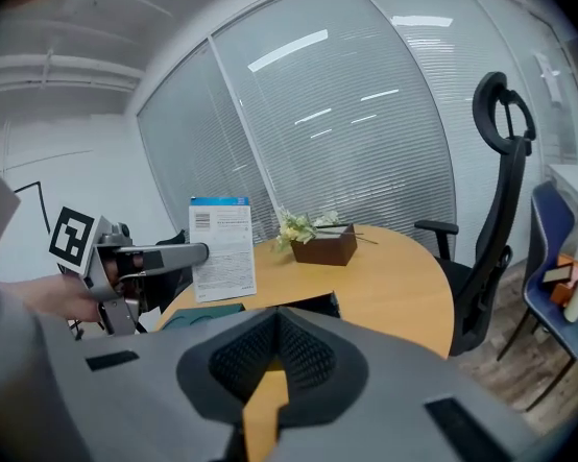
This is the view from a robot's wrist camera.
Query: i need the depth for the open box at (322, 302)
No need to be exact.
Result: 327mm
Query: camera to the spot at (314, 101) distance pls
No need to be exact.
Result: 730mm
Query: which one is more distant the spot at (160, 300) or the teal lid at (192, 319)
Result: the teal lid at (192, 319)
Query: The spot at (277, 242) — depth? No need to be exact.
Result: 587mm
Query: How far is the spot at (213, 108) from me, looking through this camera? No need to be exact.
Result: 863mm
Query: Tell me the distance between the camera and the spot at (317, 288). No need to be exact.
Result: 421mm
